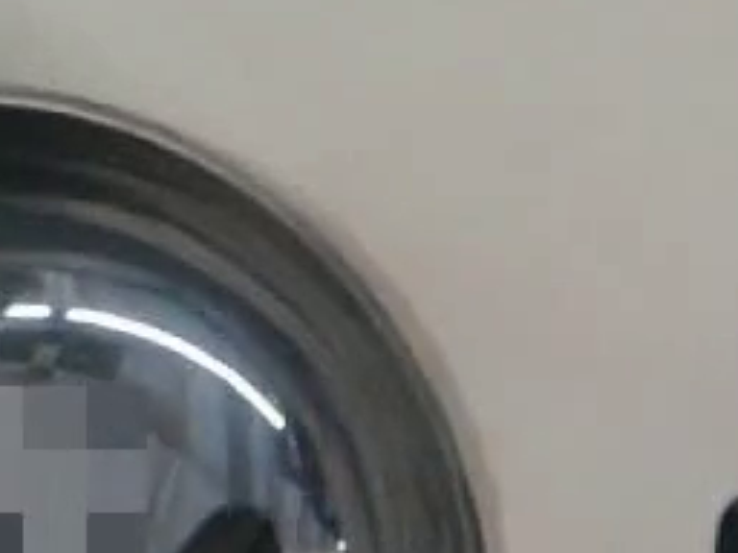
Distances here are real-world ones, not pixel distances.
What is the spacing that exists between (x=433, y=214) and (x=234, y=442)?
5.0 cm

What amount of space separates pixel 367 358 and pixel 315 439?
0.64 inches

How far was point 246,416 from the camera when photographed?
237mm

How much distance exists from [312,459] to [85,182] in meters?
0.058

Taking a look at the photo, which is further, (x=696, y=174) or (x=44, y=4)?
(x=44, y=4)

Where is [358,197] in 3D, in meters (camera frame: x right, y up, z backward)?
(-0.002, 0.013, -0.238)

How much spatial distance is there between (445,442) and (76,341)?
0.062 meters

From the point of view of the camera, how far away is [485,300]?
0.764 feet

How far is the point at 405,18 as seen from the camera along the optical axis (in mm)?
237

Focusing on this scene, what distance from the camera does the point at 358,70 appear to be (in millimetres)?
239

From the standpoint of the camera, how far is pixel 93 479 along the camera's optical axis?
23.7 cm

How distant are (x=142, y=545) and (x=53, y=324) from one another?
3.9 centimetres

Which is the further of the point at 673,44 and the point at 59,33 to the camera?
the point at 59,33

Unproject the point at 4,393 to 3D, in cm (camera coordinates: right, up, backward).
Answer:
(-5.8, -1.9, -23.6)

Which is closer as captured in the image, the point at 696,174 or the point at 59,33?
the point at 696,174

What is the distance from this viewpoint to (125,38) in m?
0.250

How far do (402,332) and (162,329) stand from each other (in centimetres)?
3.9

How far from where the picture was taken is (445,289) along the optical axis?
0.235 m

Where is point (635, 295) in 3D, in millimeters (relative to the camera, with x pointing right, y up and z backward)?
(43, -3, -226)

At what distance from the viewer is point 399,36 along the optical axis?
0.237 metres

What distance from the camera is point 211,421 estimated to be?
0.780 ft
